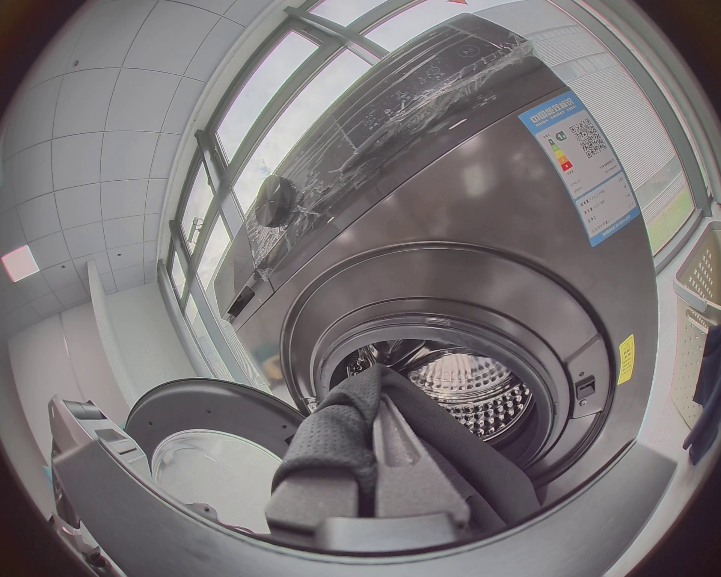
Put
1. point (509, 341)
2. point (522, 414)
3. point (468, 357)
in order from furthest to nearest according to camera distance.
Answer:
point (468, 357) → point (522, 414) → point (509, 341)

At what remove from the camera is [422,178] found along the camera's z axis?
5.34 inches

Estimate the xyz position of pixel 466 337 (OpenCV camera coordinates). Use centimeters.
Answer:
(9.3, 4.4, 15.6)

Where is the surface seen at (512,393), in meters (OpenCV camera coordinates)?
(0.377, 0.265, 0.373)

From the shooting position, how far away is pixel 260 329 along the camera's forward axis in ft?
0.994

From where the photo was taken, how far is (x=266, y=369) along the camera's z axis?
1.128ft

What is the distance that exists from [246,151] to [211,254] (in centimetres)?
121.6

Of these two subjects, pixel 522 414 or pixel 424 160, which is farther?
pixel 522 414

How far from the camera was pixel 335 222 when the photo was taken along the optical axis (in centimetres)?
18.0

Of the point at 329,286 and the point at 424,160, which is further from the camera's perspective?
the point at 329,286

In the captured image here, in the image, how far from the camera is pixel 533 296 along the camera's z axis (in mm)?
125

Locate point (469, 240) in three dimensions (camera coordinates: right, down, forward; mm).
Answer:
(83, -36, 135)

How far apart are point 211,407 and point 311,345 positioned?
208 millimetres

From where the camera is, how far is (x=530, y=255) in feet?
0.381

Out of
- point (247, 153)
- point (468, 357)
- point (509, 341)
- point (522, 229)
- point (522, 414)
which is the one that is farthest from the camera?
point (247, 153)

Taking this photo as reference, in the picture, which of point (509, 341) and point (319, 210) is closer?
point (509, 341)

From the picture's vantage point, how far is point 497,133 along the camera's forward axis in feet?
0.327

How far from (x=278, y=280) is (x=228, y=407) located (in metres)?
0.232

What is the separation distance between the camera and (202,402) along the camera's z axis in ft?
0.767

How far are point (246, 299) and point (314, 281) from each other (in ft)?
0.521

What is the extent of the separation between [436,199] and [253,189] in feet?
5.434

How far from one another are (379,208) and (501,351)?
0.165 meters

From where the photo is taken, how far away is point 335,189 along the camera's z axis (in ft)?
0.540
